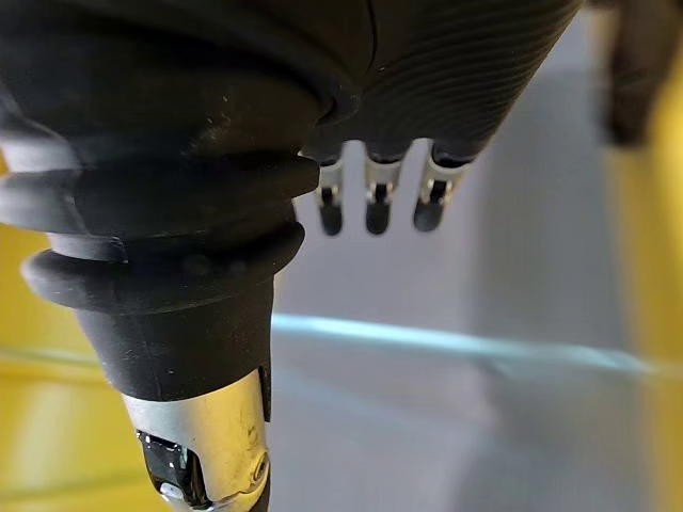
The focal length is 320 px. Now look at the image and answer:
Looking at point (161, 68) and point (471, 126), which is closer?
point (161, 68)

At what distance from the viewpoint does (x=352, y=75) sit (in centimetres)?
6.3

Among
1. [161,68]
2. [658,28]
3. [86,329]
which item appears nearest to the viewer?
[161,68]

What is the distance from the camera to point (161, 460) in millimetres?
87

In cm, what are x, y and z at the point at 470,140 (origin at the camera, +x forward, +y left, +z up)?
(9.9, -4.2, 4.0)

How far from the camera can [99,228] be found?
0.05 metres

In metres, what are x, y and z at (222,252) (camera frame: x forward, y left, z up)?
(0.064, 0.022, 0.003)

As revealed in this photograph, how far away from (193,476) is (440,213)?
0.570 ft

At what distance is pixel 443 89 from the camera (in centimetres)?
7.8

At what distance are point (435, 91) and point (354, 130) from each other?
0.102 feet

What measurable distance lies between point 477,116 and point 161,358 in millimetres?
101

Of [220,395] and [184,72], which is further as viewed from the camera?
[220,395]

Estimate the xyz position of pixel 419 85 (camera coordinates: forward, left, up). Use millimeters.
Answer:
(77, -21, 44)

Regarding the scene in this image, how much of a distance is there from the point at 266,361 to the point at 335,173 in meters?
0.09

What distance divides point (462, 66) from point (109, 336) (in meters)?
0.10

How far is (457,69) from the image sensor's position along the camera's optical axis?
0.235 ft

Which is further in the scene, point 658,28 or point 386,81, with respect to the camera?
point 658,28

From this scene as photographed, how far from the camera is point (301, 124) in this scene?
0.214ft

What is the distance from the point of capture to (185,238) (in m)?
0.06

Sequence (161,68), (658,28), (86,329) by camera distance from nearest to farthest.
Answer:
1. (161,68)
2. (86,329)
3. (658,28)

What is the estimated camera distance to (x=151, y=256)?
58 mm

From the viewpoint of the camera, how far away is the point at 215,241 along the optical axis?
0.06 m

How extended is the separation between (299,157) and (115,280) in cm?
4.3
